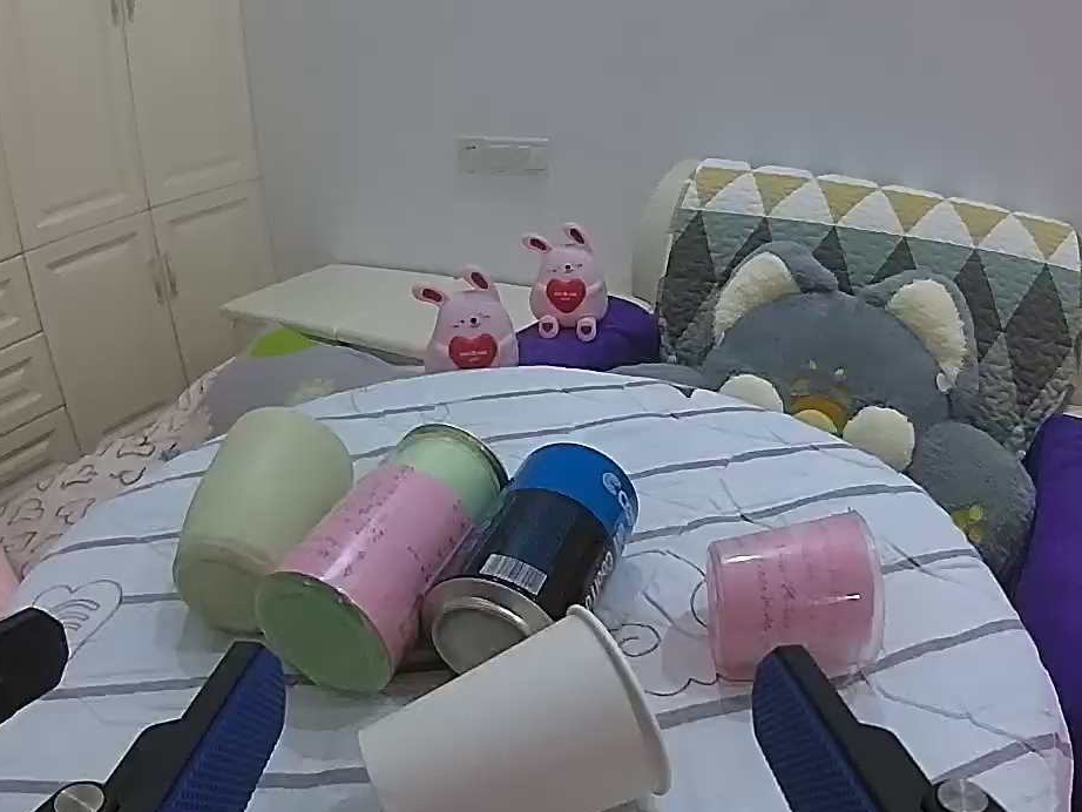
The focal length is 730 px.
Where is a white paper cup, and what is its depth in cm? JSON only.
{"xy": [550, 735], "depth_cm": 20.6}
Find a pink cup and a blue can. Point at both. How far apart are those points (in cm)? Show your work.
Pink cup: pixel (805, 586), depth ≈ 26.7 cm
Blue can: pixel (543, 554), depth ≈ 28.5 cm
Gap across the image ≈ 10.4 cm
Depth gap = 28.5 − 26.7 = 1.8 cm
Straight-line distance = √(gap across the image² + depth gap²) = √(10.4² + 1.8²) = 10.6 cm
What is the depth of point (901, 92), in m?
0.918
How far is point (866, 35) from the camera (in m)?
0.907
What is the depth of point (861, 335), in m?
0.837
